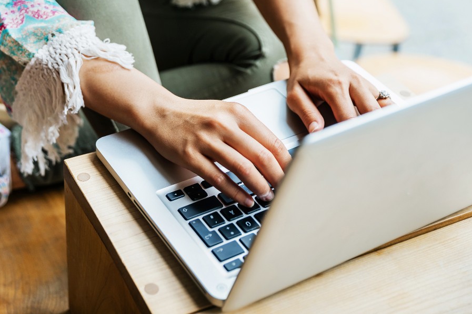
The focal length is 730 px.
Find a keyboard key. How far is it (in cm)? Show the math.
Pixel: (200, 208)
Edges: (181, 215), (220, 201)
Span in pixels = sqrt((220 - 181)^2 + (215 - 201)^2) = 41 px
Actual span ≈ 3.7 cm
Distance from the camera = focal length * actual span / span in pixels = 730 * 3.7 / 41 = 65.9 cm
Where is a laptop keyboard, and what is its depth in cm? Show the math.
Pixel: (220, 220)
Edges: (171, 190), (251, 245)
Span in pixels = sqrt((251 - 171)^2 + (245 - 190)^2) = 97 px
Actual span ≈ 8.4 cm
Distance from the camera = focal length * actual span / span in pixels = 730 * 8.4 / 97 = 63.2 cm
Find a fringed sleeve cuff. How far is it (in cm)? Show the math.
Pixel: (57, 94)
Edges: (21, 170), (89, 24)
Span in pixels = sqrt((89 - 21)^2 + (170 - 24)^2) = 161 px
Actual span ≈ 17.5 cm
Distance from the camera = focal length * actual span / span in pixels = 730 * 17.5 / 161 = 79.3 cm
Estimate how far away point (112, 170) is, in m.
0.68
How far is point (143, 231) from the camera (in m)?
0.64
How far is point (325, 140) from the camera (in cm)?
49.3
